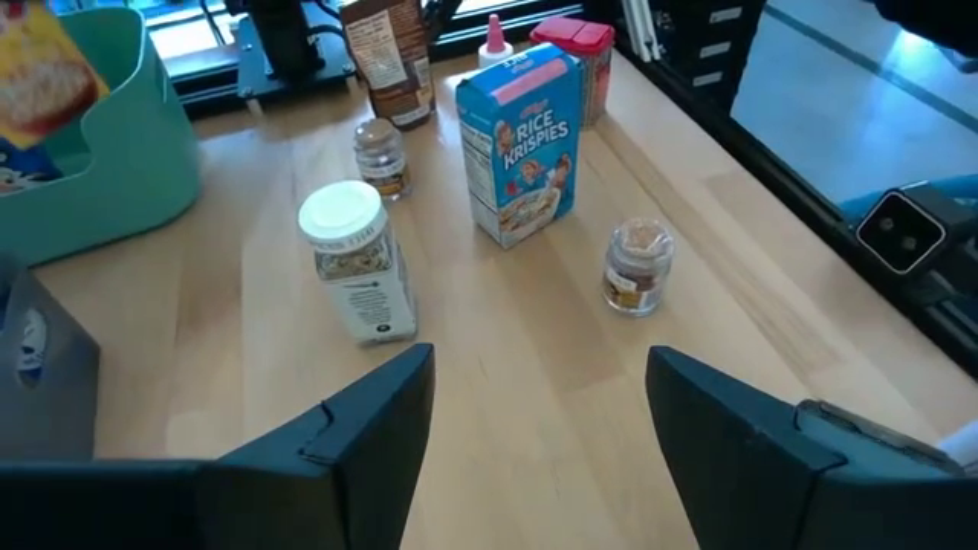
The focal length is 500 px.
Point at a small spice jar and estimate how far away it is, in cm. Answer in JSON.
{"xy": [644, 246], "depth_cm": 30.0}
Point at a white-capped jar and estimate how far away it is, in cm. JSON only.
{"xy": [344, 223], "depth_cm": 25.5}
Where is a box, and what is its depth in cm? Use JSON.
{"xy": [517, 101], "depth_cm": 29.6}
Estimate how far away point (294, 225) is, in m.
0.417
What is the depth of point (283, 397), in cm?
31.5
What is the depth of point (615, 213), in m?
0.399
